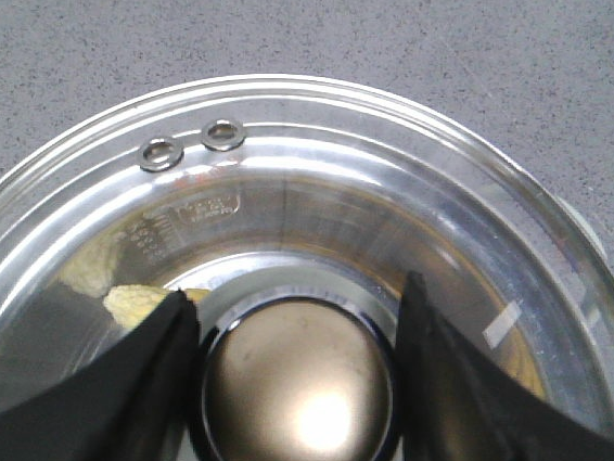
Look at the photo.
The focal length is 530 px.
closer to camera: the surface at (469, 294) or the surface at (527, 104)?
Answer: The surface at (469, 294).
Guess how far the surface at (366, 350) is from the lens.
Answer: Around 10.8 cm.
what is distance of the surface at (446, 145) to the camera
Answer: Around 19.3 cm.
Which of the surface at (277, 338) and the surface at (330, 92) is at the greater distance from the camera?
Answer: The surface at (330, 92).
Checking: how far is the surface at (567, 427) from my camera right now?
Answer: Around 7.5 cm.
Tell me the distance between the surface at (567, 427) and the surface at (277, 338).
Answer: Around 5.4 cm.
